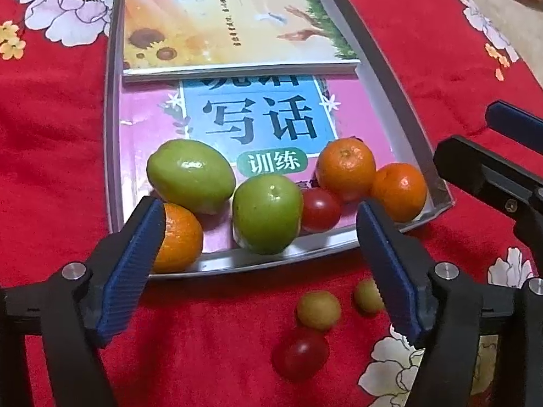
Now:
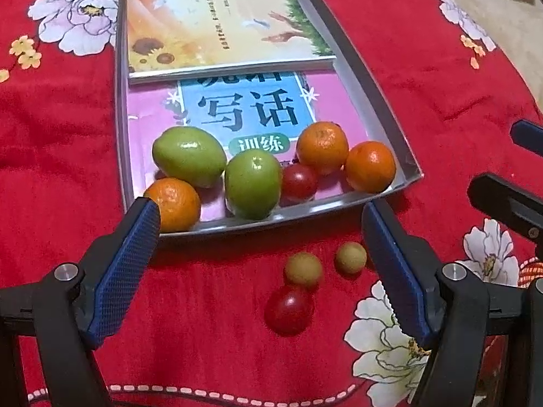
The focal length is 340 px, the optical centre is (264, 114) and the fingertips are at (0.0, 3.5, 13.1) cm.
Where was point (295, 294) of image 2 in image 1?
[308, 338]
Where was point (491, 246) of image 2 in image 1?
[513, 277]
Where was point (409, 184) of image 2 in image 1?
[439, 213]
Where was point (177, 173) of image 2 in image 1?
[176, 198]
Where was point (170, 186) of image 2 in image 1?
[168, 215]
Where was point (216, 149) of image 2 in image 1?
[223, 170]
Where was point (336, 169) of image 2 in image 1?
[360, 196]
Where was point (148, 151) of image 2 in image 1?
[142, 166]
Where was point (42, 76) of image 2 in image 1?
[25, 69]
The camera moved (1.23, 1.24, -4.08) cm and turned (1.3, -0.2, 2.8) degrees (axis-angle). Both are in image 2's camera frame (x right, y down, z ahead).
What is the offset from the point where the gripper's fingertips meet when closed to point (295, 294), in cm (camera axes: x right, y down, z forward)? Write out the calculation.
Match in image 1: (308, 338)
Lens distortion: too large to triangulate
Estimated depth: about 19.7 cm
Right of the camera: about 2.0 cm
Down from the camera: about 11.7 cm
From the fingertips = (right, down, depth) - fingertips = (2.0, 11.7, 19.7) - (0.0, 3.5, 13.1) = (2.0, 8.2, 6.6) cm
If I closed now, would that point be between the fingertips? no
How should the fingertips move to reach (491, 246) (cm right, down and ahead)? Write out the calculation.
Match in image 1: (513, 277)
Lens distortion: too large to triangulate
Estimated depth: about 24.6 cm
Right of the camera: about 21.1 cm
Down from the camera: about 12.3 cm
From the fingertips = (right, down, depth) - fingertips = (21.1, 12.3, 24.6) - (0.0, 3.5, 13.1) = (21.1, 8.8, 11.5) cm
If I closed now, would that point be between the fingertips? no
